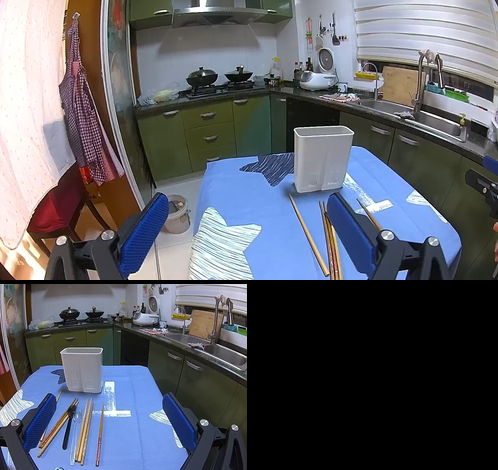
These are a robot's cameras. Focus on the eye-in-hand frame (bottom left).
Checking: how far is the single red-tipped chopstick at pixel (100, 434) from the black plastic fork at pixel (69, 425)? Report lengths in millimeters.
~92 mm
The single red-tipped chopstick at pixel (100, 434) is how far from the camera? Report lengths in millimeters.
~301 mm
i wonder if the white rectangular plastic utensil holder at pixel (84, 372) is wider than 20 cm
no
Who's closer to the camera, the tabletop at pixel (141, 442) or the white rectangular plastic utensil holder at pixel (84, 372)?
the tabletop
